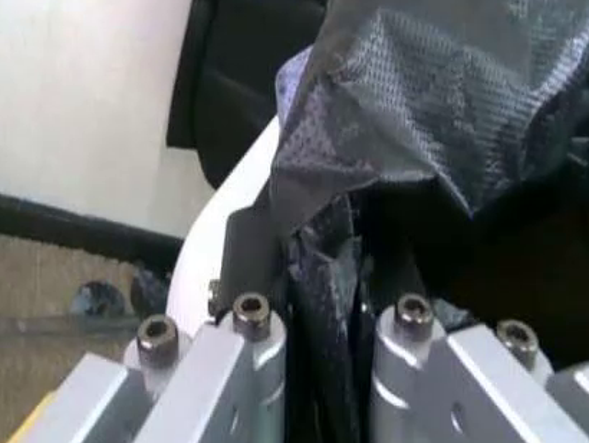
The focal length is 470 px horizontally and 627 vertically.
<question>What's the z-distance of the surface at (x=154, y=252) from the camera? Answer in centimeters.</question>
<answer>It's about 59.4 cm away.</answer>
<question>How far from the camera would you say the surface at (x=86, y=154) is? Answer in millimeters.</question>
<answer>Its depth is about 488 mm.</answer>
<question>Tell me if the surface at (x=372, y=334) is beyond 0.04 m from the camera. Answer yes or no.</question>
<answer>Yes</answer>
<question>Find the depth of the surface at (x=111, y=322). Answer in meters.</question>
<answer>The depth is 0.545 m.</answer>
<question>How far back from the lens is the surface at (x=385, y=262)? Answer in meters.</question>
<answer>About 0.100 m from the camera.</answer>
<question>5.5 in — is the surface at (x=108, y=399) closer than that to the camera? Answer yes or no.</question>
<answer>Yes</answer>
